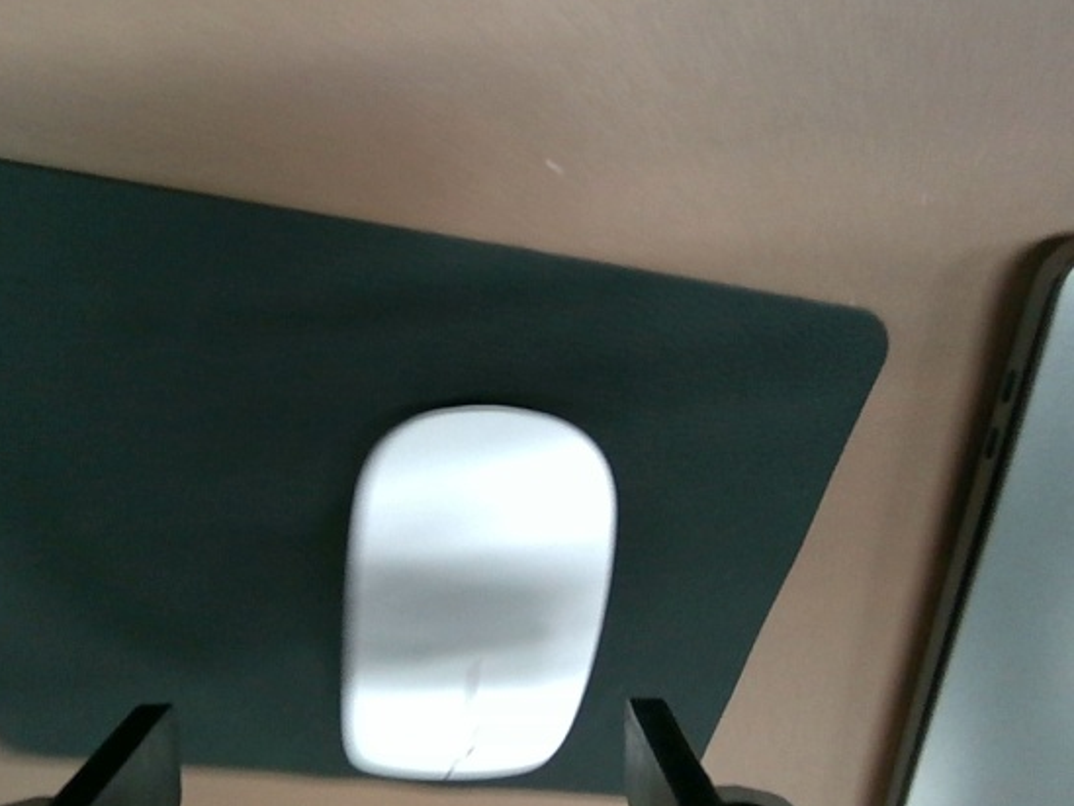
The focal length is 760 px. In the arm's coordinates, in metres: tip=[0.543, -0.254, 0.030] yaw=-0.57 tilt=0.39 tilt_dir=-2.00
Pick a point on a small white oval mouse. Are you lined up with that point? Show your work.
Small white oval mouse: at (484, 507)
Spot straight below the gripper: (405, 664)
Error right in the image ≈ 0.019 m
Error up in the image ≈ 0.041 m
Image right, in the arm's axes = (cos(yaw), sin(yaw)) = (cos(-0.57), sin(-0.57)) = (0.842, -0.540)
Image up, in the arm's axes = (-sin(yaw), cos(yaw)) = (0.540, 0.842)
Move = error right · image right + error up · image up = 0.019 · (0.842, -0.540) + 0.041 · (0.540, 0.842) = (0.038, 0.024) m
New position = tip + move = (0.543, -0.254) + (0.038, 0.024) = (0.581, -0.230) m
Length of the move = √(0.038² + 0.024²) = 0.045 m
Lined up (within 0.02 m)? 0.045 ≥ 0.02, so no
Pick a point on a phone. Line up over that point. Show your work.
Phone: at (984, 771)
Spot straight below the gripper: (405, 664)
Error right in the image ≈ 0.173 m
Error up in the image ≈ -0.071 m
Image right, in the arm's axes = (cos(yaw), sin(yaw)) = (cos(-0.57), sin(-0.57)) = (0.842, -0.540)
Image up, in the arm's axes = (-sin(yaw), cos(yaw)) = (0.540, 0.842)
Move = error right · image right + error up · image up = 0.173 · (0.842, -0.540) + (-0.071) · (0.540, 0.842) = (0.107, -0.153) m
New position = tip + move = (0.543, -0.254) + (0.107, -0.153) = (0.650, -0.407) m
Length of the move = √(0.107² + (-0.153)²) = 0.187 m
Lined up before the move (within 0.02 m)? 0.187 ≥ 0.02, so no
